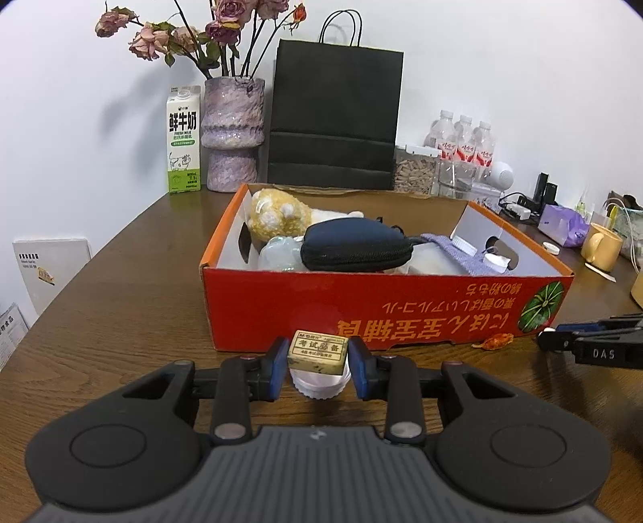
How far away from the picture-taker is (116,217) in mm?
700

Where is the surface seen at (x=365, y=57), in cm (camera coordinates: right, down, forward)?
(9.1, -42.3, 48.6)

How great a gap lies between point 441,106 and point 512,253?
1.701ft

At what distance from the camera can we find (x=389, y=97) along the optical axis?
523 mm

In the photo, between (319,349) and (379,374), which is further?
(319,349)

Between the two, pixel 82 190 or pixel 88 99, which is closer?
pixel 88 99

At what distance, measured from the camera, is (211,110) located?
0.506 metres

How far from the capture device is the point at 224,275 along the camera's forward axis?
17.6 cm

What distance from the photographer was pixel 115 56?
0.486 meters

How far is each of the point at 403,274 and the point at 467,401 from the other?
0.409ft

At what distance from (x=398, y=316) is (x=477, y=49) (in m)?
0.796

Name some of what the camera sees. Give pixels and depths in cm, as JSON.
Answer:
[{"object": "white bottle cap", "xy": [320, 384], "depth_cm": 17.7}, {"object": "dark pouch", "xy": [356, 248], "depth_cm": 18.5}, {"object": "flower vase", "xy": [233, 135], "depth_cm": 52.8}, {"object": "red cardboard box", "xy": [386, 310], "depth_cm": 20.1}, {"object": "black paper bag", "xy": [336, 117], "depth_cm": 54.5}, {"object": "small tan eraser", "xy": [318, 351], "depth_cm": 13.6}]

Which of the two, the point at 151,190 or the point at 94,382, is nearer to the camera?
the point at 94,382

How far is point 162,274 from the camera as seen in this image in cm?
30.1

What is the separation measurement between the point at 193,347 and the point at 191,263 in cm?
14.3

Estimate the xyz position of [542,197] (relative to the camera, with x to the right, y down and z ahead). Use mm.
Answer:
(712, -230, 745)

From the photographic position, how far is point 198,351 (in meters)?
0.212

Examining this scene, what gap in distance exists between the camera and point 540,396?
18.1cm
